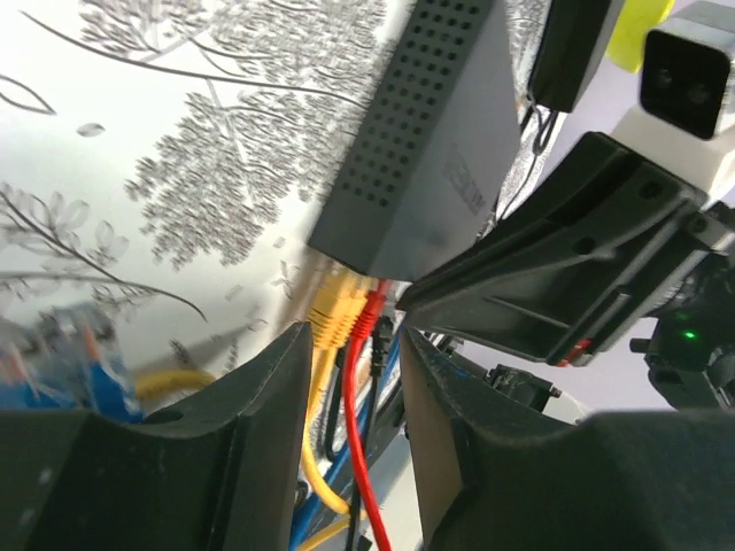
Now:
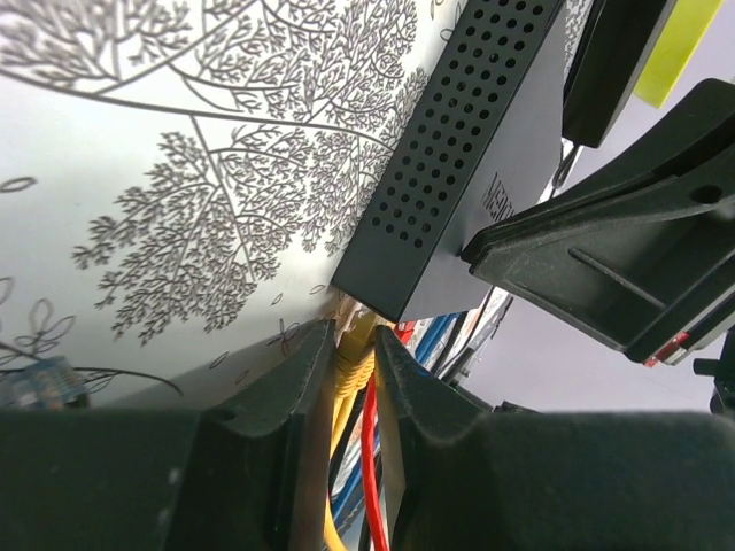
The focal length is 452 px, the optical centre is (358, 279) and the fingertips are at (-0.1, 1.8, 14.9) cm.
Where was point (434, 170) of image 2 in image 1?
[396, 137]
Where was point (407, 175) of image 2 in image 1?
[372, 143]
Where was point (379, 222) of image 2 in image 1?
[349, 186]
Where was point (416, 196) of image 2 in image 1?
[380, 162]
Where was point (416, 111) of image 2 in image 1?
[383, 82]
